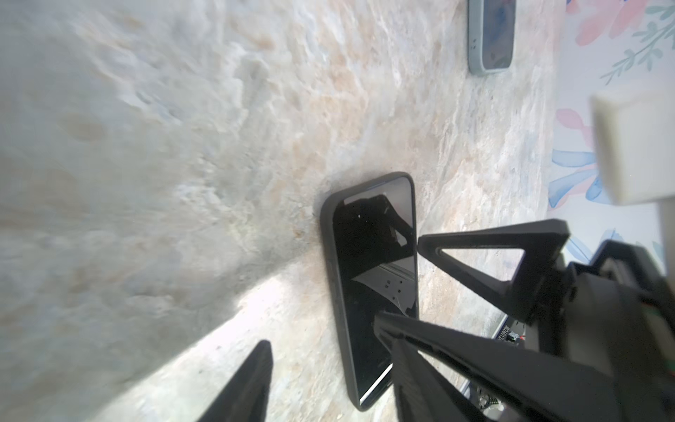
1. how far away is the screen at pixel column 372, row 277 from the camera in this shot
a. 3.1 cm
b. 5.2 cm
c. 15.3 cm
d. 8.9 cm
c.
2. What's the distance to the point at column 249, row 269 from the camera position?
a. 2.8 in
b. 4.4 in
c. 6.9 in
b.
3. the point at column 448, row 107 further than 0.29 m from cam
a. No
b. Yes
a.
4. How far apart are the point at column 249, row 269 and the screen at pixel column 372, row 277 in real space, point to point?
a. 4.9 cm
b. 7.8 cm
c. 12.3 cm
b.
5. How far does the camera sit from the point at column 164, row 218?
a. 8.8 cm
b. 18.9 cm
a.
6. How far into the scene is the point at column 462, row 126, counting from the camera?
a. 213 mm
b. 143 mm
a.
